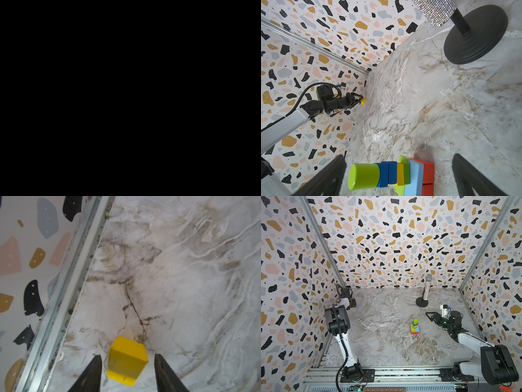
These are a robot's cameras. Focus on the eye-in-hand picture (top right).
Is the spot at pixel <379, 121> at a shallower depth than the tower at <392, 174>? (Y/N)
N.
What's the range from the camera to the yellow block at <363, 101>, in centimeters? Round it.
Estimated at 71 cm.
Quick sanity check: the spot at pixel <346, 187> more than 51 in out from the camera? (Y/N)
N.
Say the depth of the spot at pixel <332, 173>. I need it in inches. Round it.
Its depth is about 3 in.
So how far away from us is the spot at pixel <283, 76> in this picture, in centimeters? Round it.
Around 67 cm.
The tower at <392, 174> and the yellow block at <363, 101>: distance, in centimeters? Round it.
About 57 cm.
